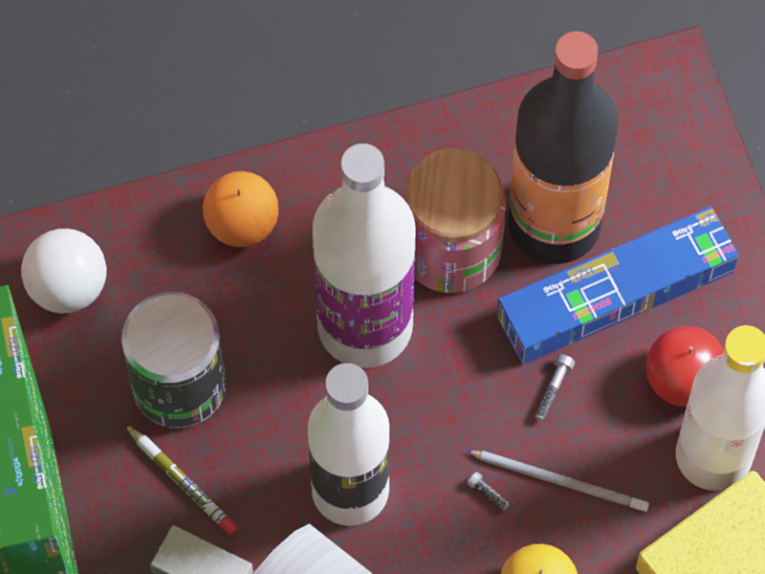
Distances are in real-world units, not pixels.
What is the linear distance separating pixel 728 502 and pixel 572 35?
15.48 inches

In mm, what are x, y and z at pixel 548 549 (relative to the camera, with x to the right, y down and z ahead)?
(126, 199, 2277)

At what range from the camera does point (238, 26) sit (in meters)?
3.519

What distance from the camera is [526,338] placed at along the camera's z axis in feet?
7.726

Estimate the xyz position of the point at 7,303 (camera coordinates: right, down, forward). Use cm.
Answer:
(-26.0, 1.2, 208.2)

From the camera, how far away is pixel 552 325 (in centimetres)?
235.9

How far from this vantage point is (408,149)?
2.459m

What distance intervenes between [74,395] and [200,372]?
0.495 feet

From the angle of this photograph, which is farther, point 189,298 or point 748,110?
point 748,110

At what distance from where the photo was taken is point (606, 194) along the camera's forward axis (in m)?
2.363

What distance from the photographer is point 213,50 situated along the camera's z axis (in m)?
3.506

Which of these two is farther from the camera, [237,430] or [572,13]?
[572,13]

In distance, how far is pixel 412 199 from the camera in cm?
232.0

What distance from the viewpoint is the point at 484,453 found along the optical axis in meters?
2.349

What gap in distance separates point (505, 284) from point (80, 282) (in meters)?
0.340

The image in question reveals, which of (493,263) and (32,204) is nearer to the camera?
(493,263)

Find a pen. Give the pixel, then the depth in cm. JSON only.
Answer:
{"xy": [183, 481], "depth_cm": 233.8}

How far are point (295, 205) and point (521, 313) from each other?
214mm
